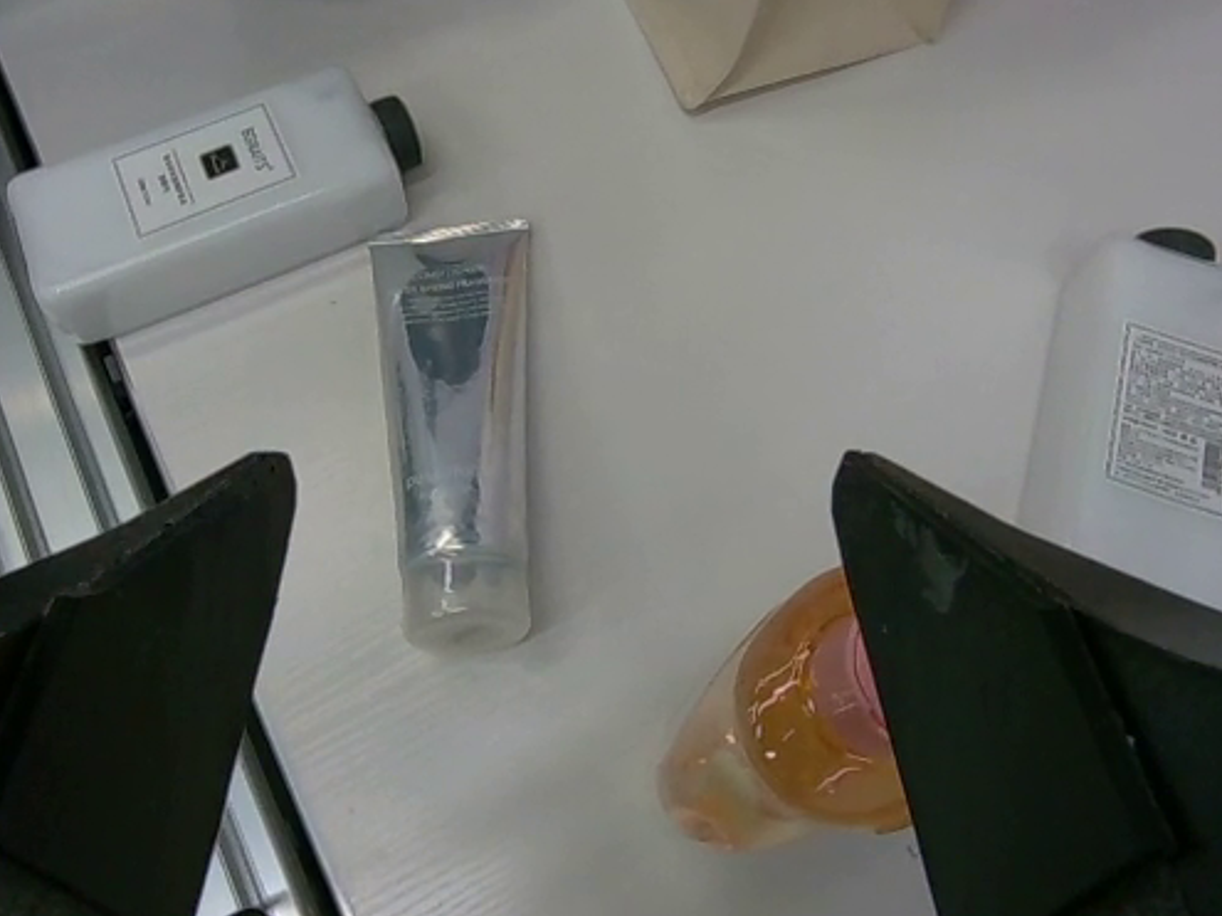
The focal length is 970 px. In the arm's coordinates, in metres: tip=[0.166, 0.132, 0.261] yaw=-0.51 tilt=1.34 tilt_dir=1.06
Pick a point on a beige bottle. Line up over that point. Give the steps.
Beige bottle: pixel (783, 754)
Going straight down, the gripper lands at: (556, 699)
Gap right in the image ≈ 0.050 m
Gap up in the image ≈ -0.034 m
Image right, in the arm's axes = (cos(yaw), sin(yaw)) = (cos(-0.51), sin(-0.51)) = (0.873, -0.488)
Image up, in the arm's axes = (-sin(yaw), cos(yaw)) = (0.488, 0.873)
Move = gap right · image right + gap up · image up = 0.050 · (0.873, -0.488) + (-0.034) · (0.488, 0.873) = (0.027, -0.054) m
Target = tip + move = (0.166, 0.132) + (0.027, -0.054) = (0.193, 0.078) m
Distance to move = √(0.027² + (-0.054)²) = 0.060 m
Lined up to begin with (within 0.02 m)? 0.060 ≥ 0.02, so no
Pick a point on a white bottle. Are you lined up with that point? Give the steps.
White bottle: pixel (1149, 440)
Going straight down, the gripper lands at: (556, 699)
Gap right in the image ≈ 0.231 m
Gap up in the image ≈ 0.088 m
Image right, in the arm's axes = (cos(yaw), sin(yaw)) = (cos(-0.51), sin(-0.51)) = (0.873, -0.488)
Image up, in the arm's axes = (-sin(yaw), cos(yaw)) = (0.488, 0.873)
Move = gap right · image right + gap up · image up = 0.231 · (0.873, -0.488) + 0.088 · (0.488, 0.873) = (0.245, -0.036) m
Target = tip + move = (0.166, 0.132) + (0.245, -0.036) = (0.411, 0.096) m
Distance to move = √(0.245² + (-0.036)²) = 0.248 m
Lined up (within 0.02 m)? 0.248 ≥ 0.02, so no
